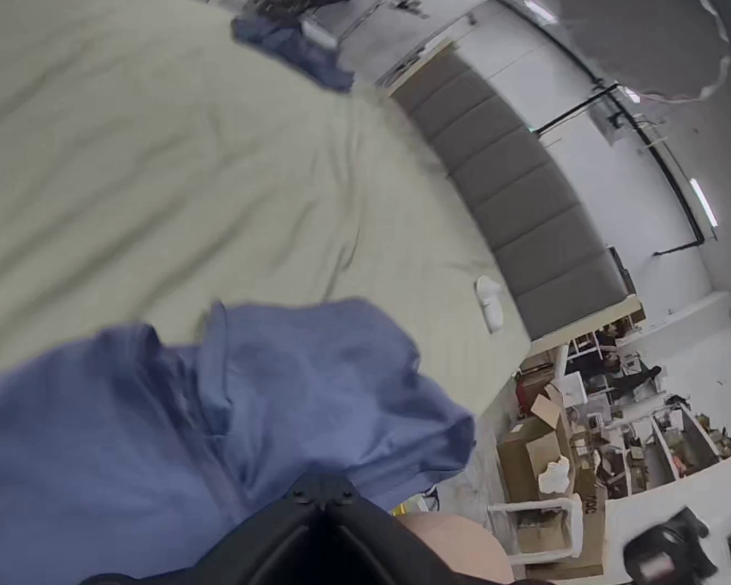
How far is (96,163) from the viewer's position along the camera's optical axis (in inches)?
6.77

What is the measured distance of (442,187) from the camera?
2.987 feet

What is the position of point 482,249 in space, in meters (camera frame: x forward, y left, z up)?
(0.914, -0.357, 0.137)

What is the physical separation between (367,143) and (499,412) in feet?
5.784

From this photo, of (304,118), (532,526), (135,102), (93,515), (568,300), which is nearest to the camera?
(93,515)

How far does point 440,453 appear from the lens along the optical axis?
0.196 metres

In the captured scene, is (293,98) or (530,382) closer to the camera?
(293,98)

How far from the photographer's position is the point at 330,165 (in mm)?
439

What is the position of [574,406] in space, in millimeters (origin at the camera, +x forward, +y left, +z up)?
(2062, -1731, -831)

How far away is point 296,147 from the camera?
39.6cm

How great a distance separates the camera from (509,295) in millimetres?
939

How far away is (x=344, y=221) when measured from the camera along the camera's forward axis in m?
0.384

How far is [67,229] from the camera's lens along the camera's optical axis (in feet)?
0.454

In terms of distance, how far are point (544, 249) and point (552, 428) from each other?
1091 millimetres

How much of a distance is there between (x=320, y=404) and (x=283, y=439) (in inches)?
1.29

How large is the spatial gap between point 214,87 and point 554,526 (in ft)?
6.963

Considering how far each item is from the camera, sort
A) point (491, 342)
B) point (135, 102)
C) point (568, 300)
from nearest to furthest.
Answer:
point (135, 102) → point (491, 342) → point (568, 300)

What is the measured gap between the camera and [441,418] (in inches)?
7.99

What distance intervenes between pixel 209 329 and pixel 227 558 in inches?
5.92

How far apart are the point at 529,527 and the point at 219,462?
193.3 cm

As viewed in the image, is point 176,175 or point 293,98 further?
point 293,98

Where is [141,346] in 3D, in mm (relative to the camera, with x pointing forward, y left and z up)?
(136, 120, -26)

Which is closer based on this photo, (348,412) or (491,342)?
(348,412)
